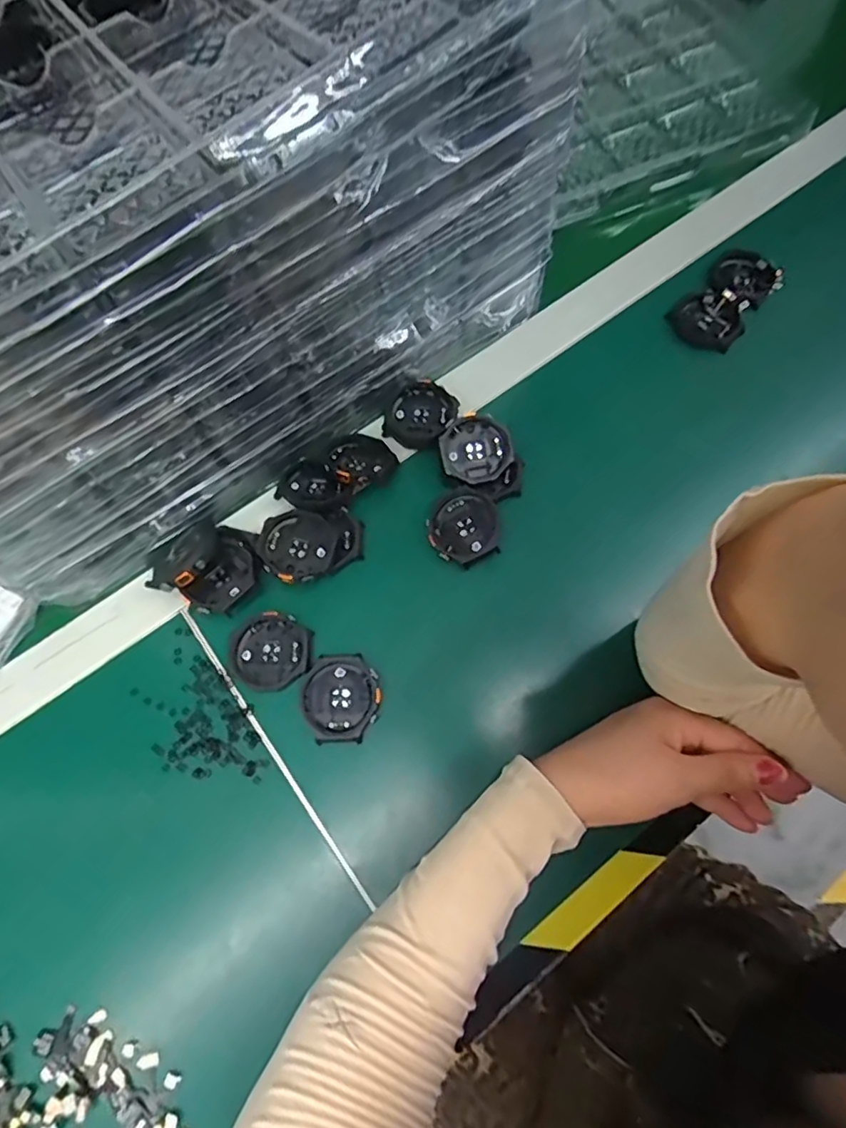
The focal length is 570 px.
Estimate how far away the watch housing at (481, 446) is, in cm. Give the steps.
Edge pixels: (438, 449), (514, 449)
Actual size ≈ 5.3 cm
Size in the image = 514 - 438 = 76 px
Distance from the camera = focal length × actual size / size in the image = 570 × 5.3 / 76 = 39.8 cm
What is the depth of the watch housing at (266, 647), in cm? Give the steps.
Edge pixels: (229, 653), (312, 652)
Actual size ≈ 5.4 cm
Size in the image = √((312 - 229)² + (653 - 652)²) = 83 px
Distance from the camera = focal length × actual size / size in the image = 570 × 5.4 / 83 = 37.1 cm
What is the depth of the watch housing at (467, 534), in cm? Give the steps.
Edge pixels: (464, 489), (464, 569)
Actual size ≈ 5.5 cm
Size in the image = 569 - 489 = 80 px
Distance from the camera = focal length × actual size / size in the image = 570 × 5.5 / 80 = 39.2 cm
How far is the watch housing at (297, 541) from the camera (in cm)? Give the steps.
Edge pixels: (256, 544), (337, 544)
Actual size ≈ 5.4 cm
Size in the image = 337 - 256 = 81 px
Distance from the camera = focal length × actual size / size in the image = 570 × 5.4 / 81 = 38.0 cm
